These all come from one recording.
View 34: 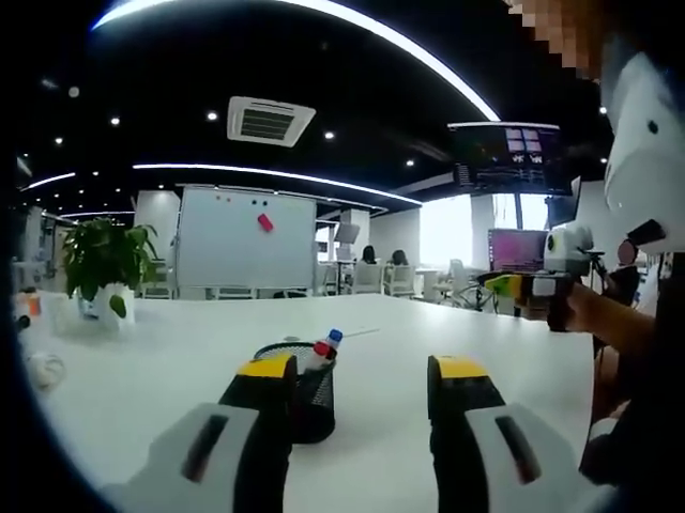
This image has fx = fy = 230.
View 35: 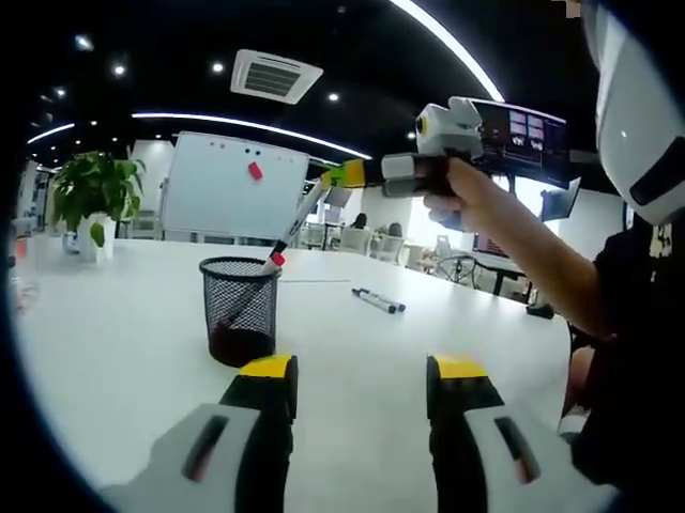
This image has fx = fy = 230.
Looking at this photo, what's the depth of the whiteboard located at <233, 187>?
Its depth is about 116.4 centimeters.

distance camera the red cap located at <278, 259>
I'd say 20.4 centimeters.

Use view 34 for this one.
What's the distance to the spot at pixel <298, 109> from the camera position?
195.7 centimeters from the camera.

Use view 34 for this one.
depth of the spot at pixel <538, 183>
It's about 73.6 centimeters away.

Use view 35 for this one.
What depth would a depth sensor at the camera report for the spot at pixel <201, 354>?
Roughly 18.9 centimeters.

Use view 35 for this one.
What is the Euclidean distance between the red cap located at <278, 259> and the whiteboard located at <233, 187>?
Roughly 124.8 centimeters in a straight line.

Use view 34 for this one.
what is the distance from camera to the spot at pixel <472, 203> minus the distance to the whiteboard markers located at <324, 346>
By about 428.5 centimeters.

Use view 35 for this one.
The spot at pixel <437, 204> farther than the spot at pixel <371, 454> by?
I'd say 12.3 centimeters.

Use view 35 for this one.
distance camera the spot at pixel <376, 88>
About 241.4 centimeters from the camera.

